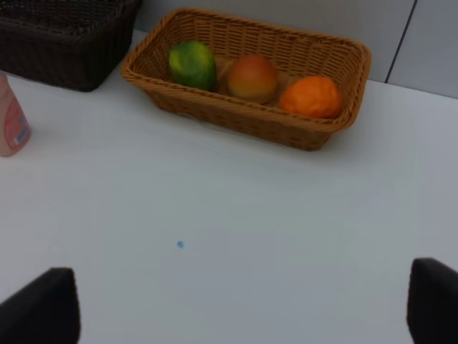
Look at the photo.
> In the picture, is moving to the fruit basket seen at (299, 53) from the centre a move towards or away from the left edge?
away from
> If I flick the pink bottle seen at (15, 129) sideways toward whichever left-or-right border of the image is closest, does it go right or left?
left
